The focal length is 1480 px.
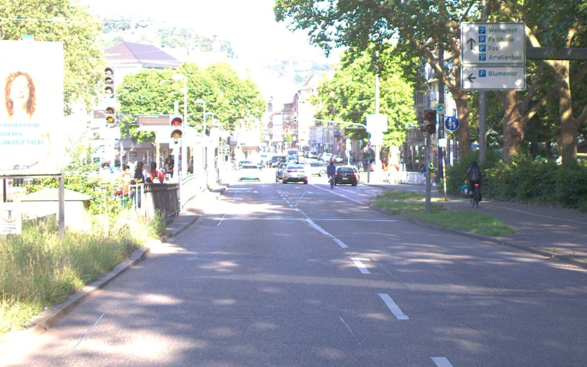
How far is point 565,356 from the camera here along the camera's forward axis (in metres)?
11.9

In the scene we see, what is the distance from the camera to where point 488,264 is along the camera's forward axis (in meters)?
22.6

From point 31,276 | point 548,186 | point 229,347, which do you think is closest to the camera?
point 229,347

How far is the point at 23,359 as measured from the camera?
11.7 metres

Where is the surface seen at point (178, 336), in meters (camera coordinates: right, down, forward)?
(-1.02, 1.35, 13.18)

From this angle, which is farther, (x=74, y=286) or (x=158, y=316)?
(x=74, y=286)

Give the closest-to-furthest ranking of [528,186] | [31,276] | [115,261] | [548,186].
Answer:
1. [31,276]
2. [115,261]
3. [548,186]
4. [528,186]

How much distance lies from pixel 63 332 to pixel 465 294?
6.04 meters

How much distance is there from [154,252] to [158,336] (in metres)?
10.2

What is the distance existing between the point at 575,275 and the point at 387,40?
46.3 m

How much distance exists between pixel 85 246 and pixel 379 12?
47.0 m

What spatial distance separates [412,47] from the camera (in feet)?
230

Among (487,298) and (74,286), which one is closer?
(74,286)

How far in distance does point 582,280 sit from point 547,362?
29.3 feet

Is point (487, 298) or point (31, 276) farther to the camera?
point (487, 298)

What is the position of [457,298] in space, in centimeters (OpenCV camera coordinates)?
(193, 133, 1728)

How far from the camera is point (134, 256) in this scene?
2173 centimetres

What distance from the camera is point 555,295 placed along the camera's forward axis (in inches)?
710

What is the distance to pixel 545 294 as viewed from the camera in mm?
18012

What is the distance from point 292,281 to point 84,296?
3.79 meters

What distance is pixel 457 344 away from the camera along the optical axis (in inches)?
490

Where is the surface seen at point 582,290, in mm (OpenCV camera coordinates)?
(3671, 1350, 18724)

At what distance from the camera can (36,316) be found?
13.4 m
